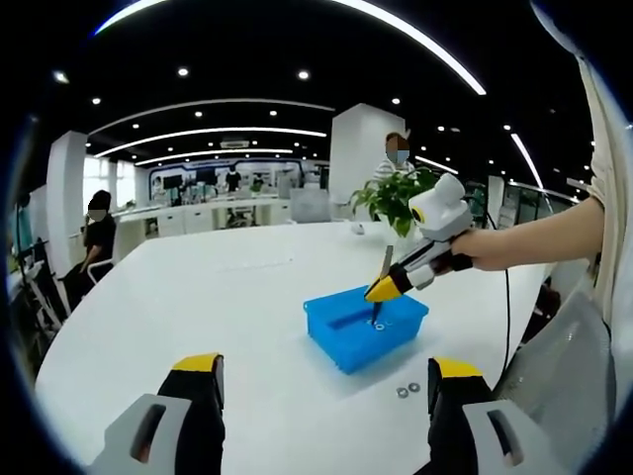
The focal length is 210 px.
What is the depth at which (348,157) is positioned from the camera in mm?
3153

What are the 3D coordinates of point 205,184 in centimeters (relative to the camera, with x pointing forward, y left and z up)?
(443.6, 316.6, 187.3)

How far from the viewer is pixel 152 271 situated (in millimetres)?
475

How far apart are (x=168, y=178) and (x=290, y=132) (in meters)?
3.380

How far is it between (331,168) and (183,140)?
13.605ft

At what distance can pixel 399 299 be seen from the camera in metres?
0.357

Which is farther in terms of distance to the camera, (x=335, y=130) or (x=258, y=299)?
(x=335, y=130)

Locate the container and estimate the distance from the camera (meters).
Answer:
(342, 346), 0.230 meters

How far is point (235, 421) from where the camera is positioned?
0.158 m

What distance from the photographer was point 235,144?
4511 mm

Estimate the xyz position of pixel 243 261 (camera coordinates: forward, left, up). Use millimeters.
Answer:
(603, 260, -13)

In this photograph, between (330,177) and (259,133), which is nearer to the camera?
(330,177)

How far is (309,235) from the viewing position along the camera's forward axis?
966mm

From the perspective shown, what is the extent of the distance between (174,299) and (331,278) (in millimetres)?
391

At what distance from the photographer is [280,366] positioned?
250mm

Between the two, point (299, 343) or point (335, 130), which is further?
point (335, 130)

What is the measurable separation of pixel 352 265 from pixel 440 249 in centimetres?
39.3

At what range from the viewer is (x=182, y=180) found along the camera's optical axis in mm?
4091

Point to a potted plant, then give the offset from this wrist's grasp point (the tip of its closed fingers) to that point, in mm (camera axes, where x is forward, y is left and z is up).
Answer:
[395,194], offset (609, -244, 293)
